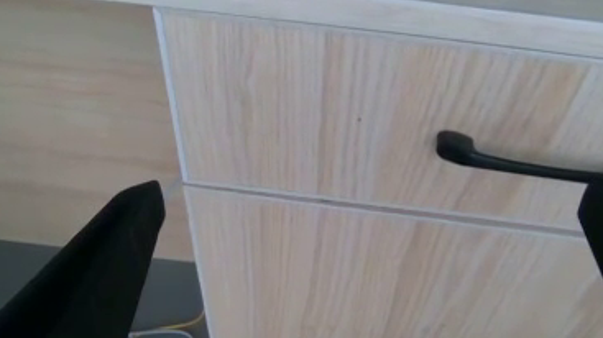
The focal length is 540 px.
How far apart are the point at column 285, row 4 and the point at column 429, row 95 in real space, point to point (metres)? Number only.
0.098
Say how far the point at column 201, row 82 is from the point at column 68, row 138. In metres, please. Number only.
0.846
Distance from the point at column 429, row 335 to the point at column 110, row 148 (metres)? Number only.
0.805
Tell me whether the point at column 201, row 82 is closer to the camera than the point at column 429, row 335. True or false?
true
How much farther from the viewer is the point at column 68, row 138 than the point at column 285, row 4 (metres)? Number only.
0.799
